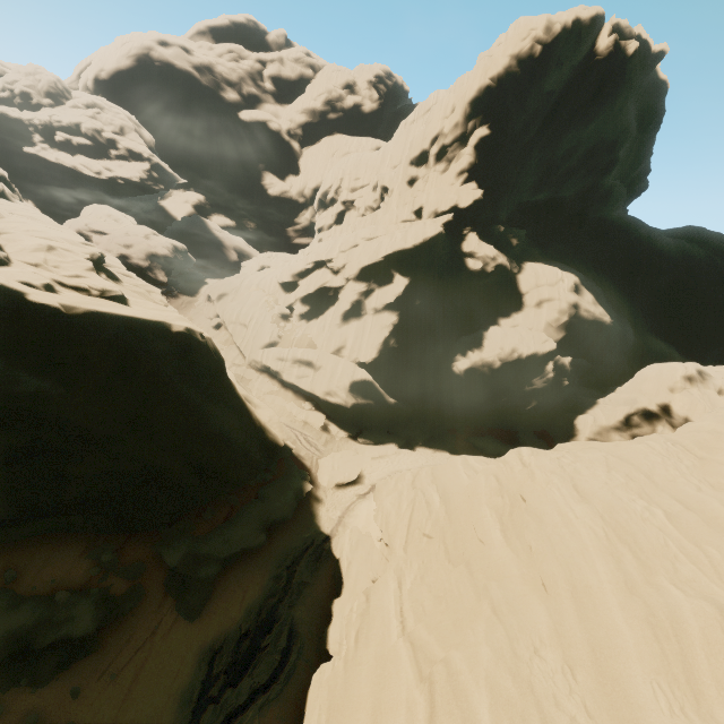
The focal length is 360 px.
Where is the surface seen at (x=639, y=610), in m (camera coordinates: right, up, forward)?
(6.81, -6.09, 8.88)

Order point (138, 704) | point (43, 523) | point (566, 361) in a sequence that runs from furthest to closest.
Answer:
point (566, 361) > point (43, 523) > point (138, 704)

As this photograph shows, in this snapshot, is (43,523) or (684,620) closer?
(684,620)

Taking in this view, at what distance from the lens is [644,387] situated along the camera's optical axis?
98.5 ft

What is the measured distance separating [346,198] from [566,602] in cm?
5518

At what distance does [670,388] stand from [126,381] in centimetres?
3643

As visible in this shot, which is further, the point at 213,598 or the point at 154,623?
the point at 213,598

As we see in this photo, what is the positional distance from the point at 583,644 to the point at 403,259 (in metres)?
30.1

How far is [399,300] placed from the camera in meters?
33.2

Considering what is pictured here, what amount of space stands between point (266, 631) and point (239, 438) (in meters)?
8.60

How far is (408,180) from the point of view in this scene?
4375 cm

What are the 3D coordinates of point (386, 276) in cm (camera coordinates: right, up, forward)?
(228, 801, 3394)

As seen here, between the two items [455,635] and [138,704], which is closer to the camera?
[455,635]

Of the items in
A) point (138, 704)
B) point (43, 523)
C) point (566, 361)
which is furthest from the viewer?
point (566, 361)

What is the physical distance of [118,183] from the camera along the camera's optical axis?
6019cm

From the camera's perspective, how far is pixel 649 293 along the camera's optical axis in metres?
44.2

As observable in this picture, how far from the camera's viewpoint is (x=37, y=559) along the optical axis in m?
14.1

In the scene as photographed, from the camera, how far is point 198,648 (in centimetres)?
1461

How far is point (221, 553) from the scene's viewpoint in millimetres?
17062

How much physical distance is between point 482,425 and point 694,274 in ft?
107

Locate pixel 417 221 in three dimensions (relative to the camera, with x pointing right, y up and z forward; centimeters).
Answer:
(612, 1539, 3956)

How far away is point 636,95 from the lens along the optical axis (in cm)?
3988

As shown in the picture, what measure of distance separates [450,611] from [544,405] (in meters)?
26.4
